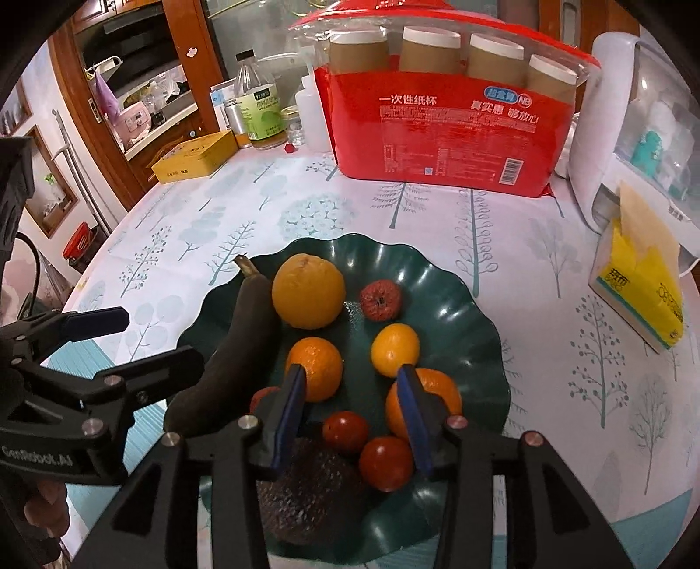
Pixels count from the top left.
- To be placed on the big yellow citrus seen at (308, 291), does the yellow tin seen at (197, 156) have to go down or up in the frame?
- Down
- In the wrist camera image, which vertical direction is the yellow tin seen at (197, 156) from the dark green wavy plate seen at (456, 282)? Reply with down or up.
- Up
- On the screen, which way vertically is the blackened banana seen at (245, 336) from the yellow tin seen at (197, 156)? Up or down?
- Down
